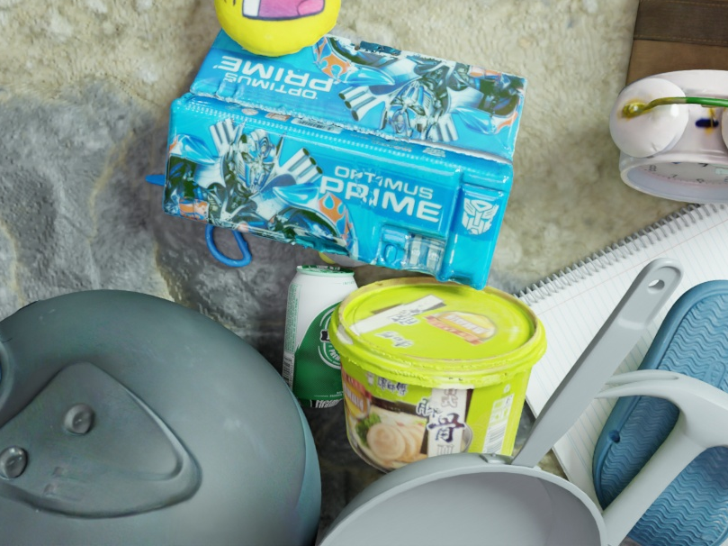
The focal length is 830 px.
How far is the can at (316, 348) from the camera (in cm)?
62.0
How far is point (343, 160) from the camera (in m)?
0.554
